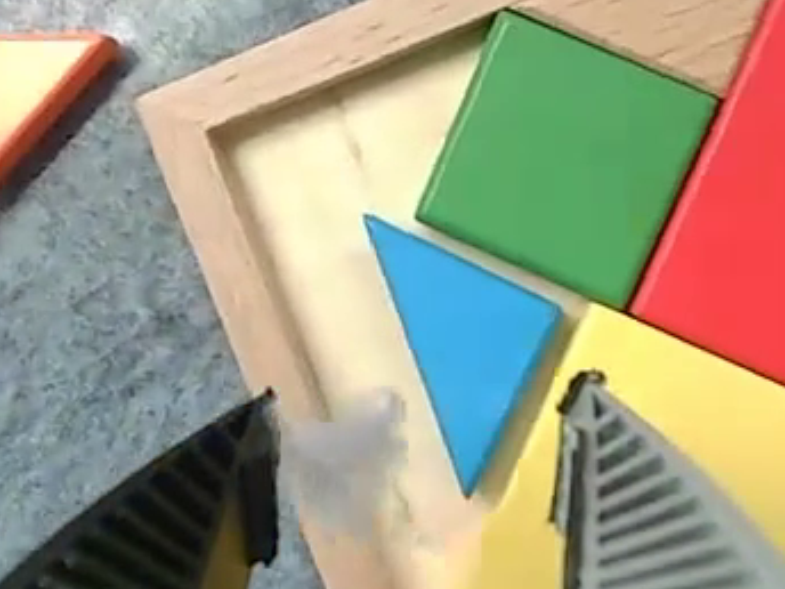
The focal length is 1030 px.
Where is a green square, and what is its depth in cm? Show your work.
Position in the image: (571, 144)
Edge pixels: (520, 265), (610, 52)
Apparent size = sqrt((610 - 520)**2 + (265 - 52)**2) = 231 px
True size ~ 3.5 cm
Depth = focal length * true size / apparent size = 1030 * 3.5 / 231 = 15.6 cm
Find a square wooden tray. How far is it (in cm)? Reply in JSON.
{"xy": [318, 128], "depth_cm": 17.1}
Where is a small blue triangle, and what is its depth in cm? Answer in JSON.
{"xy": [480, 332], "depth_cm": 16.2}
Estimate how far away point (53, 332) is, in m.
0.18
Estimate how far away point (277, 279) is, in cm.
17.2
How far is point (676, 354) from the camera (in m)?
0.16
